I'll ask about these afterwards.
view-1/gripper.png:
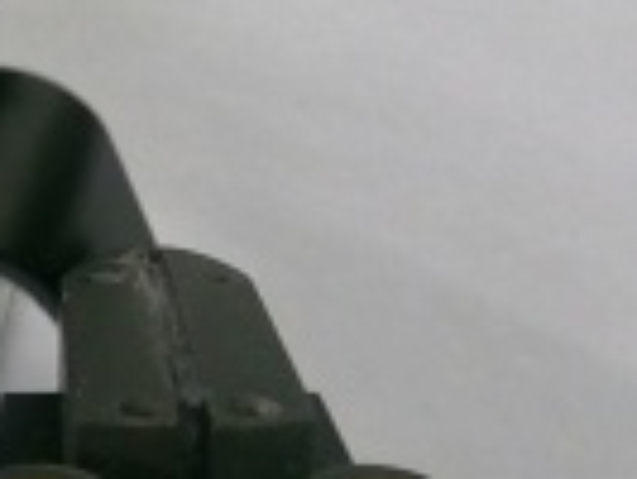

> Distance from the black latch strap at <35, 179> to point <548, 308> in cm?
9.2
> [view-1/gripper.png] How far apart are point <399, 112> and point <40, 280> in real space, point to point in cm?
9.4
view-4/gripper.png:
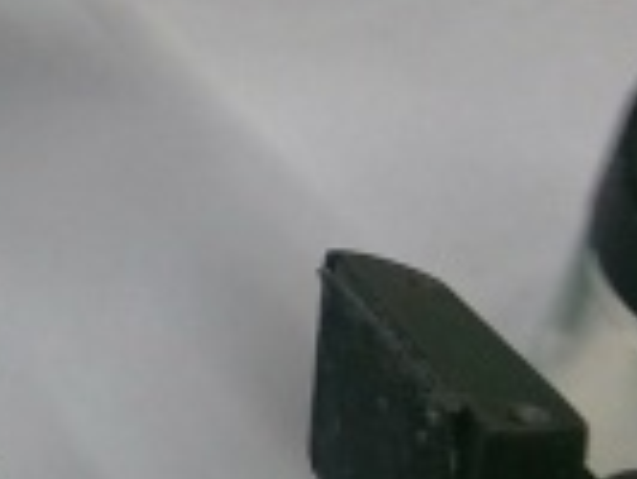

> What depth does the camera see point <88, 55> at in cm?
23.8
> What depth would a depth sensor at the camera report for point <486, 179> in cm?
21.7
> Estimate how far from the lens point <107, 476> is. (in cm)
17.9
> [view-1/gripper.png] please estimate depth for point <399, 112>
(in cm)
17.5
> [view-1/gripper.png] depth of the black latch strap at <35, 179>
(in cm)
8.6
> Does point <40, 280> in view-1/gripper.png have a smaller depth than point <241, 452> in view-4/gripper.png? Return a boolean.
true
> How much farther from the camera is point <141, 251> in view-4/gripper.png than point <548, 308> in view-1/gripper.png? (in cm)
4.8
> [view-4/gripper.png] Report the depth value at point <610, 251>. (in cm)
12.1
